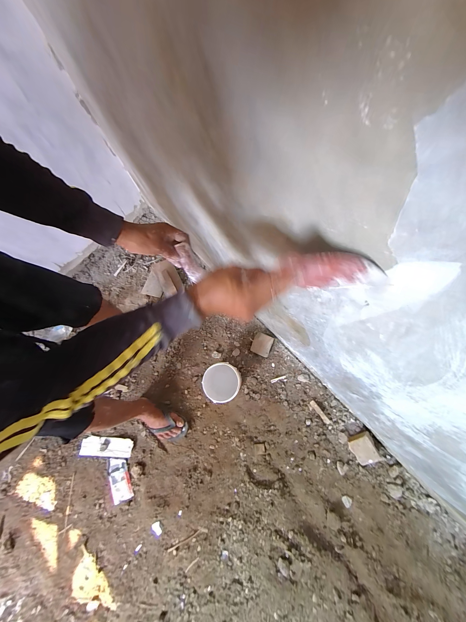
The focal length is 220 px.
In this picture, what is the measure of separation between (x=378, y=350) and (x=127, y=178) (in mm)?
1236

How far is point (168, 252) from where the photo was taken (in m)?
0.481

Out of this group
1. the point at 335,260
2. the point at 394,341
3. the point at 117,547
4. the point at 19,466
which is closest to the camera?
the point at 335,260

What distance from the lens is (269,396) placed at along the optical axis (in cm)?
100.6

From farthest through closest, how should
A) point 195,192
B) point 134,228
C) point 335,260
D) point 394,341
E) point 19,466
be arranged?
point 19,466, point 195,192, point 134,228, point 394,341, point 335,260

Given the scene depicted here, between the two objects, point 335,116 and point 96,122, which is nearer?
point 335,116

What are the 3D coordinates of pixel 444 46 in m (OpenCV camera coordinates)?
(0.119, -0.148, 0.124)

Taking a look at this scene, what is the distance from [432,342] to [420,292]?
0.275ft

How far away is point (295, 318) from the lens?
634 millimetres

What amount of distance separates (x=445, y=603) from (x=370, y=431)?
22.33 inches

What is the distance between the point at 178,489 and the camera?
0.926 metres

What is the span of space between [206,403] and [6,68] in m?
1.273

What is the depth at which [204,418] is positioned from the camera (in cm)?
100.2

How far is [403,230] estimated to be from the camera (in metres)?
0.214

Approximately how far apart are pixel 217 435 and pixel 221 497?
0.226m

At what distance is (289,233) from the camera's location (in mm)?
364

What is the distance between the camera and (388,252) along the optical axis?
245 millimetres

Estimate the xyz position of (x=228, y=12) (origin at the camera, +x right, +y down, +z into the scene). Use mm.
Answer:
(-4, -272, 202)

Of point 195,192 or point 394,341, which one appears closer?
point 394,341

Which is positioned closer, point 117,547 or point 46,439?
point 117,547

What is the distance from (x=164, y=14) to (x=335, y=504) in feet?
4.438

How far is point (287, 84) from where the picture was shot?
0.201 meters

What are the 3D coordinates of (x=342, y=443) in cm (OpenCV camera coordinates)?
(45.4, 55.2, 91.9)
